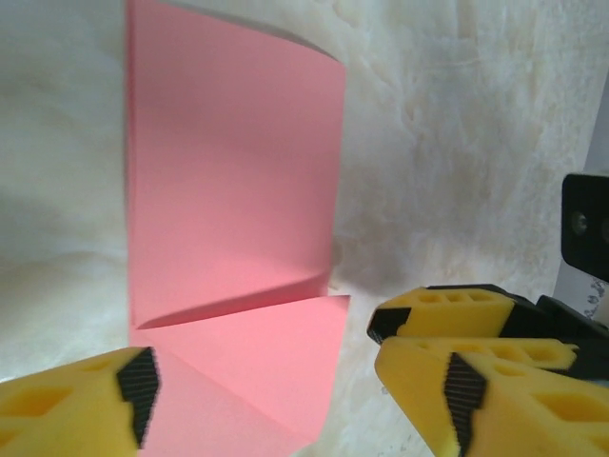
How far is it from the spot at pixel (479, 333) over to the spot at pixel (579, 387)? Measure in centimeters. Approx. 10.1 cm.
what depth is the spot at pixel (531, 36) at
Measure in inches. Approx. 13.2 in.
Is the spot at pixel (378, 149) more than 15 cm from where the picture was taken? Yes.
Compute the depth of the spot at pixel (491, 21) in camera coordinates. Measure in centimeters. Approx. 27.5 cm.
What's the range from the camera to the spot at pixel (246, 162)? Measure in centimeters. Approx. 14.8 cm.
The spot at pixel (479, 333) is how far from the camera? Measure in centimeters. Approx. 16.7 cm.
